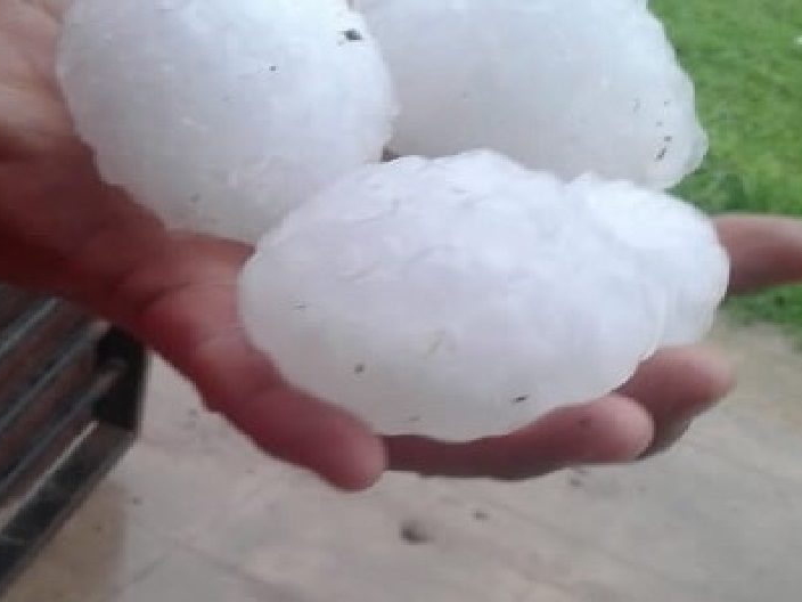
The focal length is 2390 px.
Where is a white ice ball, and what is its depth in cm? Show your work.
Pixel: (468, 292)
Opposite edges: (239, 306), (725, 278)
Span in pixels = √((725 − 239)² + (306 − 278)²) = 487 px
Real span ≈ 9.3 cm
Depth = focal length × real span / span in pixels = 2390 × 9.3 / 487 = 45.6 cm
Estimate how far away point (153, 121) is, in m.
0.501
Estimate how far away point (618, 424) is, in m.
0.439
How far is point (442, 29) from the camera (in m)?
0.570
